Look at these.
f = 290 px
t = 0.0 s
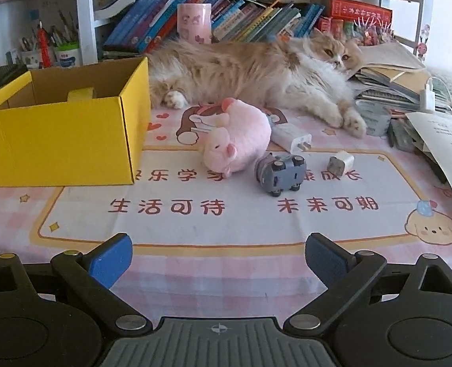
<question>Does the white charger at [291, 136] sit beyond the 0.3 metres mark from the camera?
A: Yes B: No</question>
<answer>A</answer>
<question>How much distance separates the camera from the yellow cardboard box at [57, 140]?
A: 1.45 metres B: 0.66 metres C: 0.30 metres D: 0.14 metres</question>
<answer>C</answer>
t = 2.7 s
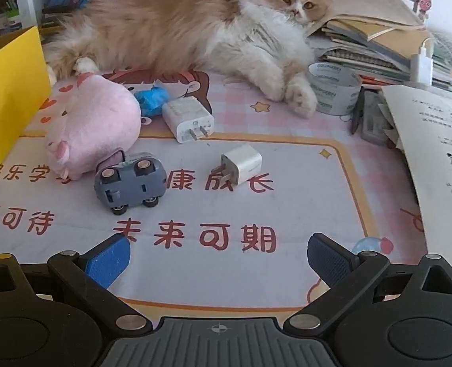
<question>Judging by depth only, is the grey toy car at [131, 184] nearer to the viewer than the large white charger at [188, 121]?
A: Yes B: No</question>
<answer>A</answer>
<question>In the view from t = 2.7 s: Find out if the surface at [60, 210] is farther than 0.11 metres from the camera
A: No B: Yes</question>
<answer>B</answer>
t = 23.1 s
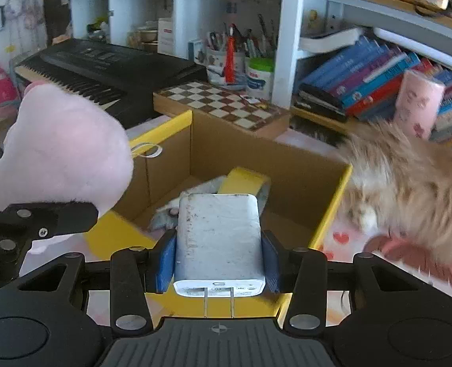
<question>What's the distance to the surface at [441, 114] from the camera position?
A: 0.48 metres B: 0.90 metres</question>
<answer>A</answer>
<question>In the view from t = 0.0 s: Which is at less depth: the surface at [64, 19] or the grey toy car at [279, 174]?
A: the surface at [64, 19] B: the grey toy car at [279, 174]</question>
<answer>B</answer>
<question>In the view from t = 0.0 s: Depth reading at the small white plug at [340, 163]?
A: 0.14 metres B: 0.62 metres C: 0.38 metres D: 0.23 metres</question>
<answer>C</answer>
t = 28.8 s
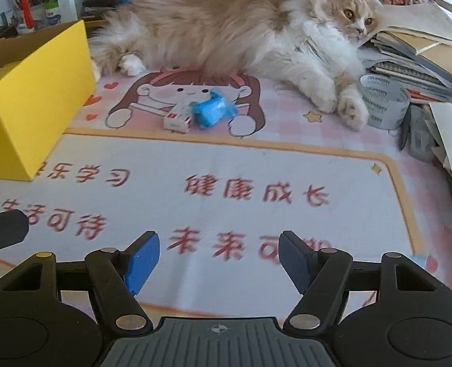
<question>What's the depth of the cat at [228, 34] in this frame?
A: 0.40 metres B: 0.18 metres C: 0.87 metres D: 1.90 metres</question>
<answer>A</answer>
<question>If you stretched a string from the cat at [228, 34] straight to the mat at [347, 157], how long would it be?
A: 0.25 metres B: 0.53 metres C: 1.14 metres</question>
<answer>A</answer>
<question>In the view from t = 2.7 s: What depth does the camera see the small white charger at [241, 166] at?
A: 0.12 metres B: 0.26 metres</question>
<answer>B</answer>
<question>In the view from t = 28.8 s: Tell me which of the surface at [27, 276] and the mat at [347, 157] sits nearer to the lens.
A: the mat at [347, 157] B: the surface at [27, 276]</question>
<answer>B</answer>
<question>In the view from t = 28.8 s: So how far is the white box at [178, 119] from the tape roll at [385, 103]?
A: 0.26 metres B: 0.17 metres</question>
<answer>A</answer>
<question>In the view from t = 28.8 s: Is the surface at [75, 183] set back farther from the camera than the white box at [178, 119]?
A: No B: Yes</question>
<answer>A</answer>
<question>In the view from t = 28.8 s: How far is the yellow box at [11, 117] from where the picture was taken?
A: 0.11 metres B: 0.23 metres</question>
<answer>B</answer>
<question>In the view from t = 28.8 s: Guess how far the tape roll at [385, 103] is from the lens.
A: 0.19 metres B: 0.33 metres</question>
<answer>B</answer>
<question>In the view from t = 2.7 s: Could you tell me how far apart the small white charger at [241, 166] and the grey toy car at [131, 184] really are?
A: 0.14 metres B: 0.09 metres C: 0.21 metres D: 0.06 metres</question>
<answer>B</answer>
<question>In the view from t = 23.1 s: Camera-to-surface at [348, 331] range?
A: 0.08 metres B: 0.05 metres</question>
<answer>B</answer>
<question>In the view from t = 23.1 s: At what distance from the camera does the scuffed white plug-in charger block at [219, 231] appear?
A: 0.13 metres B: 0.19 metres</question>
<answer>A</answer>
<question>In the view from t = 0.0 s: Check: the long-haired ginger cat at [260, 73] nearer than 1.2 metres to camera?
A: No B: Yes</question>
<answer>B</answer>
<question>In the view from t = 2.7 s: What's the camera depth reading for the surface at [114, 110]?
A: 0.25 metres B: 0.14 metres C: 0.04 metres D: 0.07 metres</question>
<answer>A</answer>
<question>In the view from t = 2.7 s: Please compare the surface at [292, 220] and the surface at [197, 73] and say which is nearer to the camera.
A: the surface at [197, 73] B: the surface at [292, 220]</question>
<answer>B</answer>
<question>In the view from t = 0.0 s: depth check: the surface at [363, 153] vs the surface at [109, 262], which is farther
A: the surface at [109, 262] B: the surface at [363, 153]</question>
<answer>B</answer>
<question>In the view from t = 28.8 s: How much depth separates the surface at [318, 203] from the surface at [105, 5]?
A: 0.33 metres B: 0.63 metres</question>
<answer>A</answer>
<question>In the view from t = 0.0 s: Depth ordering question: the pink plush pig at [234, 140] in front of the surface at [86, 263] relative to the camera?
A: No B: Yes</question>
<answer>A</answer>
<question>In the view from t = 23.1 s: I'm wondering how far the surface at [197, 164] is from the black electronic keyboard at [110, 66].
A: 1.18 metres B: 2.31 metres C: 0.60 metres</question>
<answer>C</answer>
